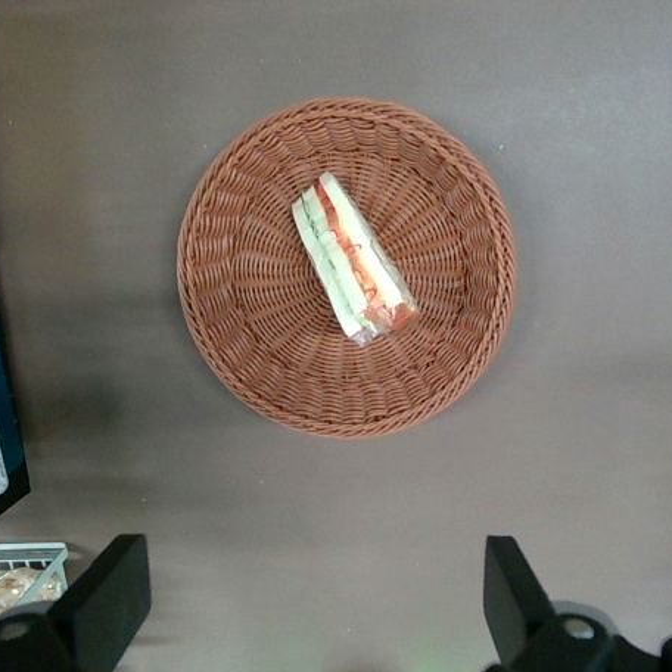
The width of the basket is 29.2 cm.
The range from the camera to the sandwich is 44.3 cm.
From the viewpoint of this photo, the basket is 54.6 cm away.
